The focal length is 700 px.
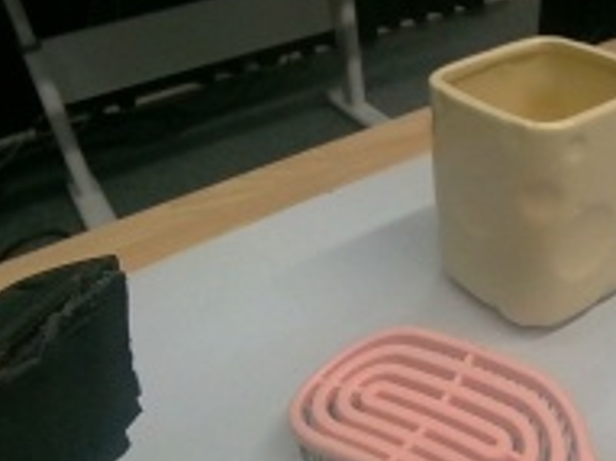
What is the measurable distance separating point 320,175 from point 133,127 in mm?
1688

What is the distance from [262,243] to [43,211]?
1.495 metres

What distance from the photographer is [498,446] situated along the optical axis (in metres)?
0.238

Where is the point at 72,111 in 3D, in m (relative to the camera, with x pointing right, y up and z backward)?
(-0.665, 0.341, -2.143)

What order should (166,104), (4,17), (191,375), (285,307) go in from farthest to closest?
(166,104), (4,17), (285,307), (191,375)

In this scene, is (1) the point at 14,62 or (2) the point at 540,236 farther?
(1) the point at 14,62

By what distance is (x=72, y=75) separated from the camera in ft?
5.498

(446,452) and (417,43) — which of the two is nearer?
(446,452)

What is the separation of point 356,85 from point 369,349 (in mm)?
1681

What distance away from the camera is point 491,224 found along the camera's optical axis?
303 mm

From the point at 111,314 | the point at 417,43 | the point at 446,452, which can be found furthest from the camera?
the point at 417,43

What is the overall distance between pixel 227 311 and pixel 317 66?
79.98 inches

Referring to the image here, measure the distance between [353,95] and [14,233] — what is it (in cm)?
90.1

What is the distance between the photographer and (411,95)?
6.777 feet

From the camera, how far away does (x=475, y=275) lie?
331 millimetres

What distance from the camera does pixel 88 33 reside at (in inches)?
64.82

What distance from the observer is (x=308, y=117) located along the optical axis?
201.7 centimetres

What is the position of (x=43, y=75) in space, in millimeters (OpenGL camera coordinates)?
(-560, 332, -1615)

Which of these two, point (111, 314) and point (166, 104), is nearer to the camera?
point (111, 314)

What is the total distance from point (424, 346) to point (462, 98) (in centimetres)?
10.5

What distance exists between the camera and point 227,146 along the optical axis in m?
1.940

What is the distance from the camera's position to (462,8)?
2.499 metres

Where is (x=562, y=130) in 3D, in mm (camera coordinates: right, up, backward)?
(98, 39, -260)
